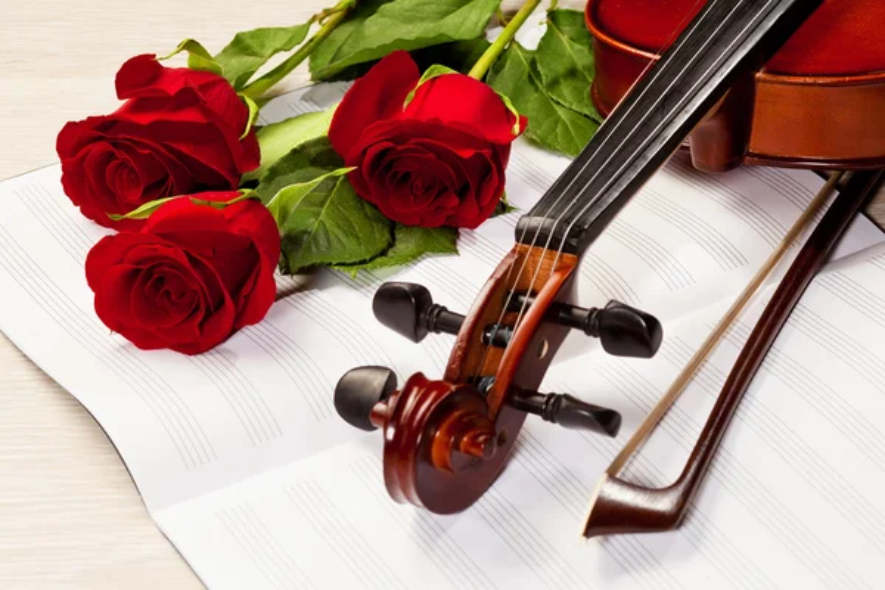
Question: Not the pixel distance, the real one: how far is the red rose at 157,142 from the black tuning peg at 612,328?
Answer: 9.5 inches.

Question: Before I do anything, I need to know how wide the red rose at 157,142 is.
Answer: 2.3 inches.

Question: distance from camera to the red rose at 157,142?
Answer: 32.9 inches.

